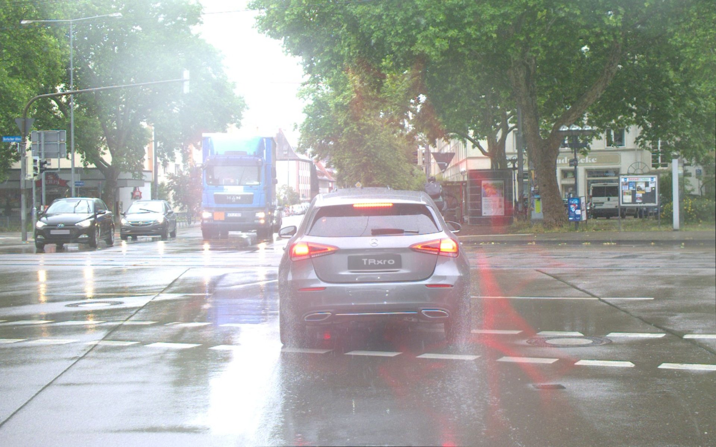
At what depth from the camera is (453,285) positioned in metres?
11.1

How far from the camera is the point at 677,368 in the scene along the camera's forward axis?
33.5 feet

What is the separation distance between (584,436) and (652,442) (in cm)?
40

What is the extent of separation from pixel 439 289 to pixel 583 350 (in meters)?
1.74

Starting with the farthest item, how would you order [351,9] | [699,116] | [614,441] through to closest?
1. [699,116]
2. [351,9]
3. [614,441]

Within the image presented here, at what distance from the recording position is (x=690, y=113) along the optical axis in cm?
5216

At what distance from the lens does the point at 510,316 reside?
11.0 m

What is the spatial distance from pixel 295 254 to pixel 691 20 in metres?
38.0

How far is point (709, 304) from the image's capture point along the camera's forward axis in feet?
50.6

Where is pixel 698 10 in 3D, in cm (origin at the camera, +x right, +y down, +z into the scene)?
(1113, -673, 4149)

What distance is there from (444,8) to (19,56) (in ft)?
103

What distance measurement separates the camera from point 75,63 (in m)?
79.5

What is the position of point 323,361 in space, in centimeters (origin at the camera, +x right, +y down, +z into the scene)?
(-28, 123, 1104)

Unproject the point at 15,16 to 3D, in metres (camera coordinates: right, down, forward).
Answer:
(-17.58, -10.44, 66.16)

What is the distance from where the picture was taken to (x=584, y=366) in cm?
1050

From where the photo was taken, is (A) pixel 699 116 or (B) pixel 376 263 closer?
(B) pixel 376 263

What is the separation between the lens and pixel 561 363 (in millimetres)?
10637

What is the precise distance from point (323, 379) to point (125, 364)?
171 centimetres

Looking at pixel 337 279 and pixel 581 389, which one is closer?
pixel 581 389

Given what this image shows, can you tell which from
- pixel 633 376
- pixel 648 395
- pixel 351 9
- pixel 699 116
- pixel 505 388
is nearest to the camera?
pixel 648 395

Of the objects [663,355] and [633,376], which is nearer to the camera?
[633,376]

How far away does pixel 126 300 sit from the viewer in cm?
1761

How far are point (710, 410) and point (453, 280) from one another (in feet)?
10.1
